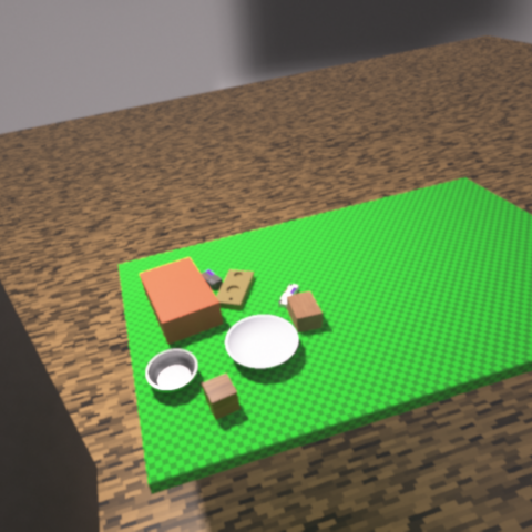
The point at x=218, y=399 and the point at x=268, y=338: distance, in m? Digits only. 0.187
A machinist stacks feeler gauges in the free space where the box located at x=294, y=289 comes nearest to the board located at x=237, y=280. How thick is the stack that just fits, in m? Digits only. 0.072
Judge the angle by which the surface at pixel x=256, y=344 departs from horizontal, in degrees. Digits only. 1
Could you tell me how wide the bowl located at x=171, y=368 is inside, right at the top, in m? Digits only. 0.084
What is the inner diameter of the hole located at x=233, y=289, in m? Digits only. 0.028
